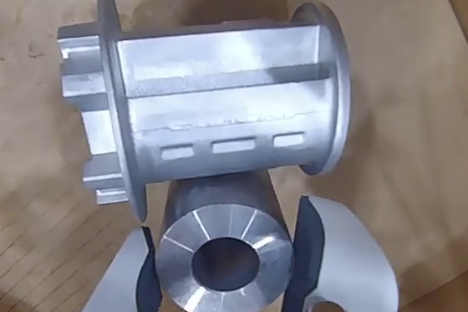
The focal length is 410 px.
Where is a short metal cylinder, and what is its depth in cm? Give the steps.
Location: (225, 250)
Opposite edges: (156, 255), (290, 239)
Span in the image = sqrt((290 - 156)^2 + (255 - 239)^2) = 135 px
Real span ≈ 3.3 cm
Depth = focal length * real span / span in the image = 410 * 3.3 / 135 = 10.0 cm
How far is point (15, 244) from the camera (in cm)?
16.6
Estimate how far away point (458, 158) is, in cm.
16.7
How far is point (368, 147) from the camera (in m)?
0.162
